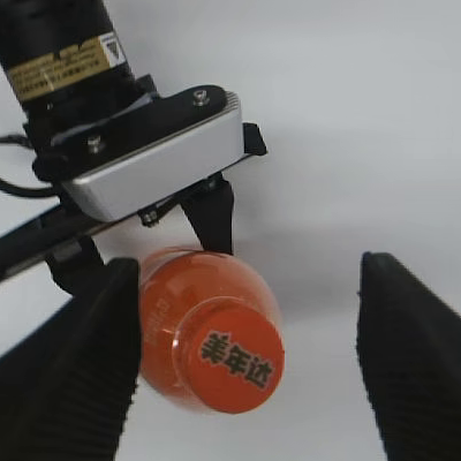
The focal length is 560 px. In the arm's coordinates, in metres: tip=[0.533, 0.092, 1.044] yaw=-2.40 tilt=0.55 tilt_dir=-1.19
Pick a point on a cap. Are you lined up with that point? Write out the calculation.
Cap: pixel (236, 355)
Going straight down, the gripper lands at: (198, 268)
Gap right in the picture ≈ 0.005 m
Gap up in the picture ≈ -0.021 m
Picture right, in the arm's axes = (cos(yaw), sin(yaw)) = (cos(-2.40), sin(-2.40)) = (-0.737, -0.675)
Picture up, in the arm's axes = (-sin(yaw), cos(yaw)) = (0.675, -0.737)
Move = gap right * picture right + gap up * picture up = 0.005 * (-0.737, -0.675) + (-0.021) * (0.675, -0.737) = (-0.018, 0.012) m
New position = tip + move = (0.533, 0.092) + (-0.018, 0.012) = (0.515, 0.104) m
Distance to move = sqrt((-0.018)^2 + 0.012^2) = 0.022 m
Lined up (within 0.02 m)? 0.022 >= 0.02, so no
